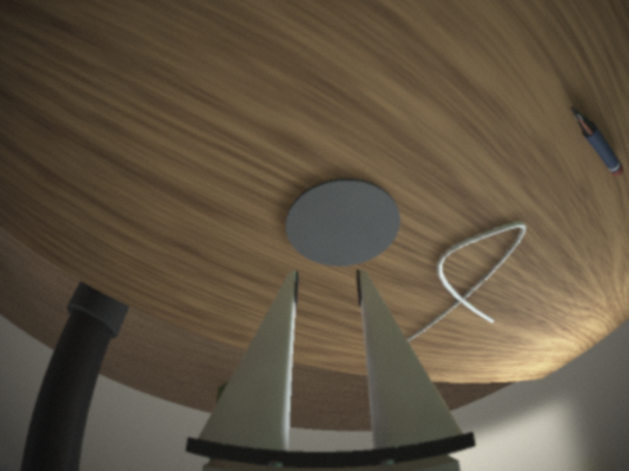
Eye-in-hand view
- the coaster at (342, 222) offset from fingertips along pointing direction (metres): 0.071
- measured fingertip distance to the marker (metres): 0.237
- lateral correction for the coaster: right
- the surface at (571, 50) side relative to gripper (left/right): right
